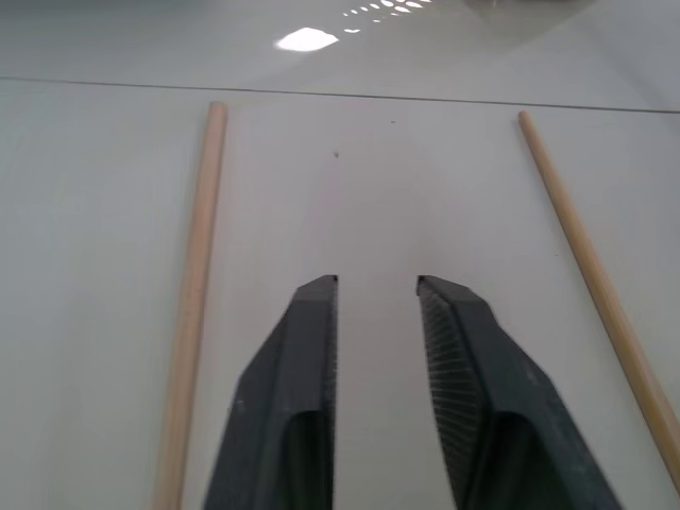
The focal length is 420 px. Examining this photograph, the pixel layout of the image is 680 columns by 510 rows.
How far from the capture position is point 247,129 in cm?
20.4

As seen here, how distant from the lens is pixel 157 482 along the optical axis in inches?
4.72

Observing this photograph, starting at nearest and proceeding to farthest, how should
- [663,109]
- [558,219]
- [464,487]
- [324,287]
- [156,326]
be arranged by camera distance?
1. [464,487]
2. [324,287]
3. [156,326]
4. [558,219]
5. [663,109]

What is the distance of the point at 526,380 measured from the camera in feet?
0.21

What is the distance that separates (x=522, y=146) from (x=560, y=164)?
0.02m

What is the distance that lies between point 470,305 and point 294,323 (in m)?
0.03

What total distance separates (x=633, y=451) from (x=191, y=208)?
0.18 m

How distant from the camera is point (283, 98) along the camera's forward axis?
219 mm

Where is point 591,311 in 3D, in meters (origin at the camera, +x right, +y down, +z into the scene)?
(0.097, 0.020, 0.162)

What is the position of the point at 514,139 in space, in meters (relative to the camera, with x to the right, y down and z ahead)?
(0.089, -0.061, 0.214)

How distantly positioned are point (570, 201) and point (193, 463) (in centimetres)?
18.2

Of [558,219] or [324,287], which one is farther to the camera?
[558,219]

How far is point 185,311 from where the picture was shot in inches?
5.85

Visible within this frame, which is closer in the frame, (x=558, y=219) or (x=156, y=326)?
(x=156, y=326)

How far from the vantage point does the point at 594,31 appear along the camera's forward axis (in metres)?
0.28

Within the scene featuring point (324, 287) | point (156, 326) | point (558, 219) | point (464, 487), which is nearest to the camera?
point (464, 487)

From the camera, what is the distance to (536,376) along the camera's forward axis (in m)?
0.06

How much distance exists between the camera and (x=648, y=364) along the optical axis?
5.81 inches

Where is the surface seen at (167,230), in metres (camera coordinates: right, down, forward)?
(-0.069, -0.012, 0.168)

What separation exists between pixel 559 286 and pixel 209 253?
0.14 metres

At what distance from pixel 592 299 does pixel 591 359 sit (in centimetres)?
2.6

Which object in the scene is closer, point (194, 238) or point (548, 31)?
point (194, 238)

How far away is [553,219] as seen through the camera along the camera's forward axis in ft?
0.61
